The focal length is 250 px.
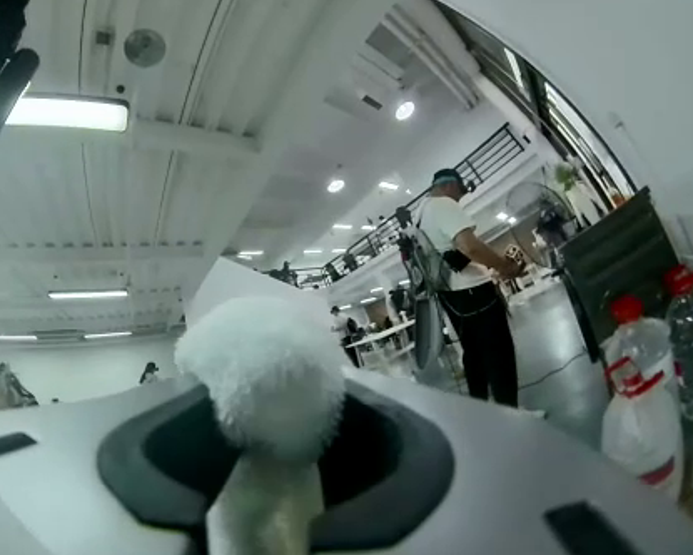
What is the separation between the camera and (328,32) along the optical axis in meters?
1.151

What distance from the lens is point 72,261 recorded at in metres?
1.845

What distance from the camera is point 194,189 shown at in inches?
81.39

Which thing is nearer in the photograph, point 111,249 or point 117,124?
point 117,124

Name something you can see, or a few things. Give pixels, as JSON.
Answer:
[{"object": "towel", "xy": [259, 375]}]

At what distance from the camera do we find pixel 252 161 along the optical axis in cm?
189.1

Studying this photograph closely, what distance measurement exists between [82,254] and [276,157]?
104.51 inches

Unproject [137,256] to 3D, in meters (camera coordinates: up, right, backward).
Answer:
(0.192, -2.554, -2.430)

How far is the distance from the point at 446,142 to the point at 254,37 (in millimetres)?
6251

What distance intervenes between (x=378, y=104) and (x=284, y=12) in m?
4.052

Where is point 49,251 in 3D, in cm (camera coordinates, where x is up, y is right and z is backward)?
(16.8, -337.4, -163.9)

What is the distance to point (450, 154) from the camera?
20.091ft

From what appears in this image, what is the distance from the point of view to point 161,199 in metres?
1.962

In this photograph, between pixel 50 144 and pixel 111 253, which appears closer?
pixel 50 144

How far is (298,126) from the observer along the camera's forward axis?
1.594m

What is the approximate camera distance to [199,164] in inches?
71.28

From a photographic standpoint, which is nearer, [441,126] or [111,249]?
[111,249]

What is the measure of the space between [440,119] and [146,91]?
7.029m
